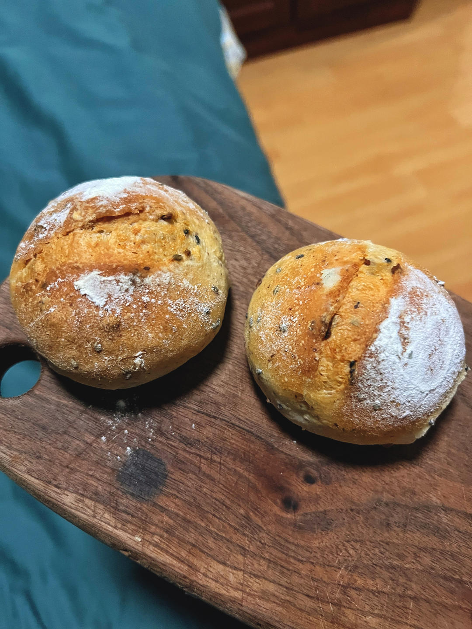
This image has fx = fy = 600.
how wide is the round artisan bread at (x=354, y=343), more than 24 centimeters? No.
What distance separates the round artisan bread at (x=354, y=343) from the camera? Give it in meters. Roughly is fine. 0.26
